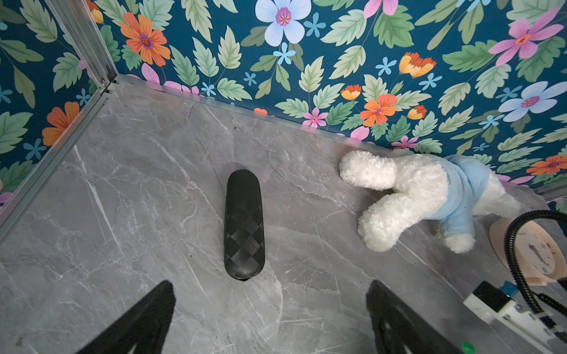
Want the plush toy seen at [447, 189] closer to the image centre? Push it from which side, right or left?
right
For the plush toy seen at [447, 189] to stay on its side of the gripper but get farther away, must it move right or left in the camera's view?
right
